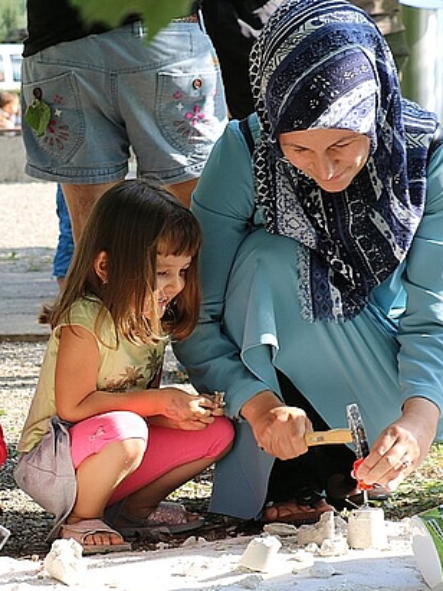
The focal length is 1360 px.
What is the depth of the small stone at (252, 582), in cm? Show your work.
Edge pixels: (237, 584), (264, 579)
True span ≈ 5.0 cm
Span in the image = √((264 − 237)² + (584 − 579)²) = 27 px
Depth = focal length × true span ÷ span in the image = 1360 × 5.0 ÷ 27 = 251.9 cm
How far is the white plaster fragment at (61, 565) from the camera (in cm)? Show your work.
Edge pixels: (66, 539), (66, 585)
True span ≈ 8.6 cm
Span in the image = 585 − 539 = 46 px
Depth = focal length × true span ÷ span in the image = 1360 × 8.6 ÷ 46 = 254.3 cm
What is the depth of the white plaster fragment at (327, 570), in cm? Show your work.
Edge pixels: (308, 571), (342, 574)
True span ≈ 6.4 cm
Span in the image = √((342 − 308)² + (574 − 571)²) = 34 px
Depth = focal length × true span ÷ span in the image = 1360 × 6.4 ÷ 34 = 256.0 cm
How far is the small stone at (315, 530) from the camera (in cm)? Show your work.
Edge pixels: (297, 540), (335, 521)
True span ≈ 8.5 cm
Span in the image = √((335 − 297)² + (540 − 521)²) = 42 px
Depth = focal length × true span ÷ span in the image = 1360 × 8.5 ÷ 42 = 275.2 cm
